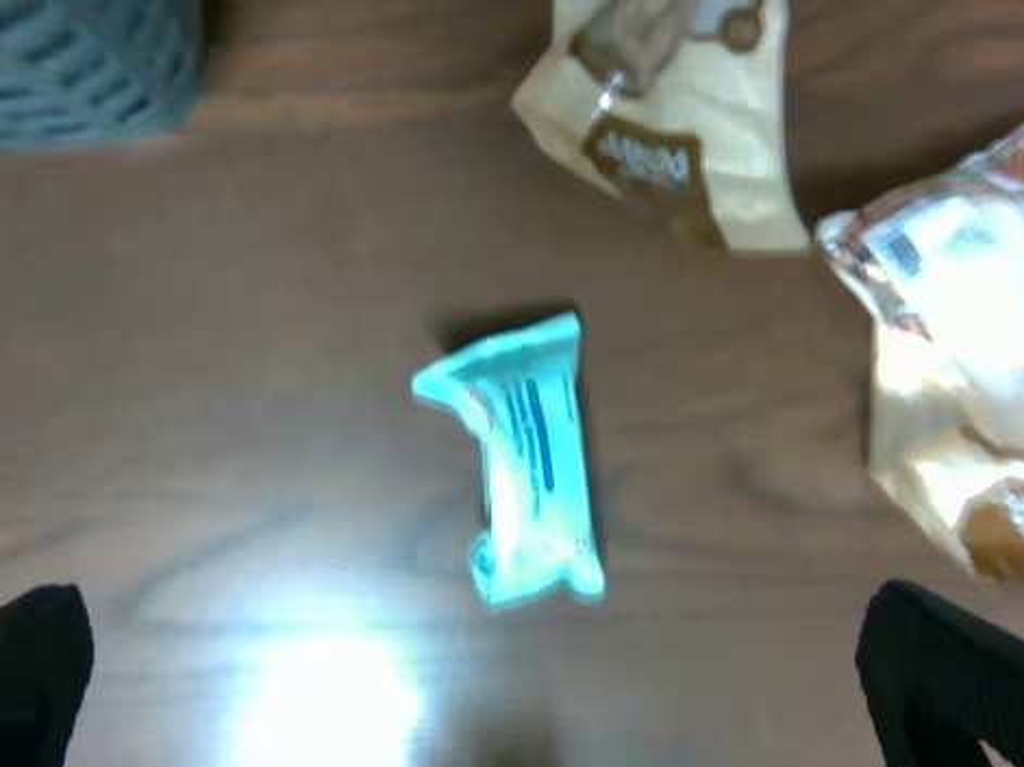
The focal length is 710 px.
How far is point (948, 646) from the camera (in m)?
0.08
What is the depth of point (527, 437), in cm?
30.8
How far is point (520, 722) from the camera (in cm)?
35.2
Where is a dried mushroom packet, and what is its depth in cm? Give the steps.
Position in the image: (948, 253)
Endpoints: (939, 176), (999, 580)
Size in pixels = sqrt((999 - 939)^2 + (580 - 176)^2) = 408 px
True size ≈ 18.5 cm
Distance = focal length * true size / size in pixels = 710 * 18.5 / 408 = 32.2 cm
